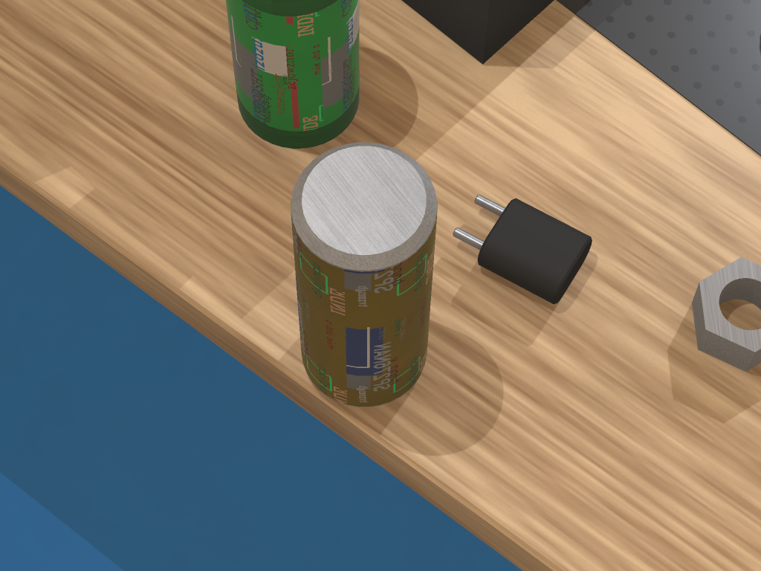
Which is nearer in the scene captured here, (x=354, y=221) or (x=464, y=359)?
(x=354, y=221)

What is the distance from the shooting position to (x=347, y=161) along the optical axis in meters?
0.67

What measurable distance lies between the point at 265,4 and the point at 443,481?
20.6 cm

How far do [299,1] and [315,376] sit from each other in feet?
0.51

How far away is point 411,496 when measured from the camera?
1.49m

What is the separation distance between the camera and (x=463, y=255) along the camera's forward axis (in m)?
0.81

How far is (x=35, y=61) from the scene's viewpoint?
85.1 centimetres

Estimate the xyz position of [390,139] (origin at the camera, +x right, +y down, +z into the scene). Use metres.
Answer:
(0.005, -0.066, 0.833)

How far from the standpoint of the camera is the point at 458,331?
0.79 metres

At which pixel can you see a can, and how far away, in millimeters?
[363, 271], 659 millimeters

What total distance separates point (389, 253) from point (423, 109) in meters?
0.20

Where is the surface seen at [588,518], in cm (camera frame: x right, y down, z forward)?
(8.5, 9.5, 75.4)

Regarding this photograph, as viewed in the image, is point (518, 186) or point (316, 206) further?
point (518, 186)

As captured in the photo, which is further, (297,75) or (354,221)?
(297,75)

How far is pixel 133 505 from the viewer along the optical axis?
1482mm

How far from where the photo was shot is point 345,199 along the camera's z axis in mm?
666

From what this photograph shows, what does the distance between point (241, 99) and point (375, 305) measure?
0.17 m

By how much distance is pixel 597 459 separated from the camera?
76.5cm
